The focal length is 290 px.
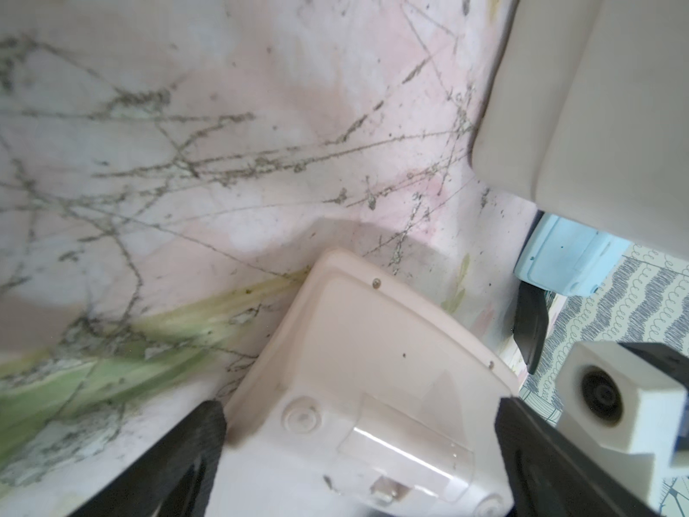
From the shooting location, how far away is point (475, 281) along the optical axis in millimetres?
242

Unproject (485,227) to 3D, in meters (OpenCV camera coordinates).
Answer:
(0.108, -0.022, 0.216)

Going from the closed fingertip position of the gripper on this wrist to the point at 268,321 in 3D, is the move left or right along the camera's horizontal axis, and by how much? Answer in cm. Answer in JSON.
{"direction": "left", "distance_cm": 3.6}

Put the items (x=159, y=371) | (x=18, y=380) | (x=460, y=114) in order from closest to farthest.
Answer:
(x=18, y=380) → (x=159, y=371) → (x=460, y=114)

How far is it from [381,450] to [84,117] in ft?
0.38

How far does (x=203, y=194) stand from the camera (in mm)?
88

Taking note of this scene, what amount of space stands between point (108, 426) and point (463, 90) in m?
0.19

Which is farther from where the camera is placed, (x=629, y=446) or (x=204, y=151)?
(x=629, y=446)

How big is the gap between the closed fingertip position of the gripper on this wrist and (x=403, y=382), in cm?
2.1

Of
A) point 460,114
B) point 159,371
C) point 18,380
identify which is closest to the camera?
point 18,380

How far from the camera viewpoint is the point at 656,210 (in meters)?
0.10

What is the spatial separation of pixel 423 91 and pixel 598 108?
7.0 cm

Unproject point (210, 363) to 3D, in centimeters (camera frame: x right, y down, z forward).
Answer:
(-4.9, 3.6, 11.1)

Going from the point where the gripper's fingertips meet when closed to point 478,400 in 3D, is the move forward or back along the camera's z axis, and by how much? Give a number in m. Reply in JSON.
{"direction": "forward", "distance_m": 0.029}

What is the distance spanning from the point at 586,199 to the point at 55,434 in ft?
0.66

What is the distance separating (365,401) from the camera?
9.6 centimetres

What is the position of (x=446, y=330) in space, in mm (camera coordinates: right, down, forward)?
(46, 30, 129)

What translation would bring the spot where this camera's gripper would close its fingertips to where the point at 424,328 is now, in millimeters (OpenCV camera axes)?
(29, -21, 26)

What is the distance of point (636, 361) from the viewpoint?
0.370ft

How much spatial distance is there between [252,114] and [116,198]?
4.1 centimetres

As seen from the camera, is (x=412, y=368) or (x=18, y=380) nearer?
(x=18, y=380)

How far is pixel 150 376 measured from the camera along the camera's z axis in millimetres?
99

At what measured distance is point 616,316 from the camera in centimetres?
60.1

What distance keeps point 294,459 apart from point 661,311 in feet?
2.65

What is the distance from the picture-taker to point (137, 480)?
0.223 feet

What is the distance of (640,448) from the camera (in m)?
0.10
